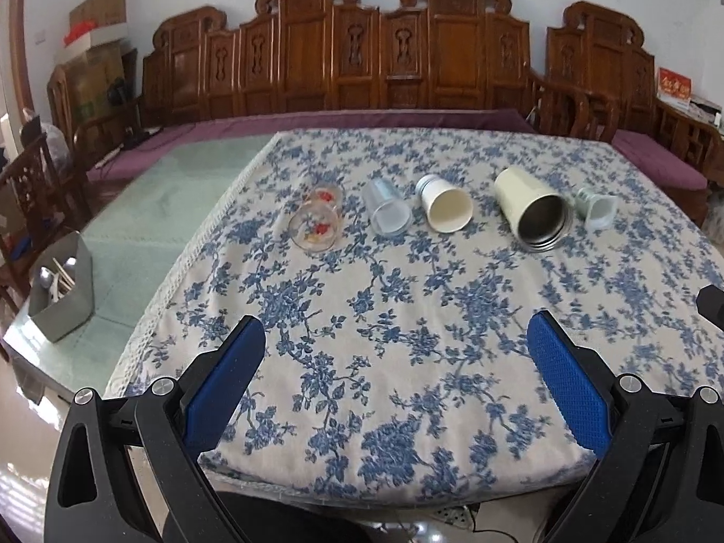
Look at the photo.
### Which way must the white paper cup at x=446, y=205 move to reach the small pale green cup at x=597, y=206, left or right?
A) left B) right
B

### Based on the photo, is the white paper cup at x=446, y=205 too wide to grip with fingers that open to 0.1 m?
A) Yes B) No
B

